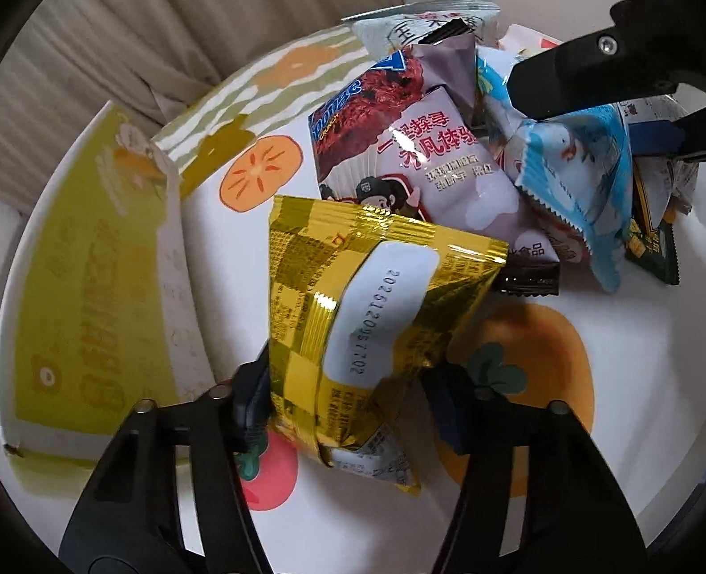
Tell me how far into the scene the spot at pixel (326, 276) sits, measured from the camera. ~69 millimetres
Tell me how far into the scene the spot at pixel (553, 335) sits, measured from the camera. ~115 millimetres
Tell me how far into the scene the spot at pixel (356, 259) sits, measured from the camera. ~67 millimetres
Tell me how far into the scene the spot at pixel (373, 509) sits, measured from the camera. ~110 millimetres
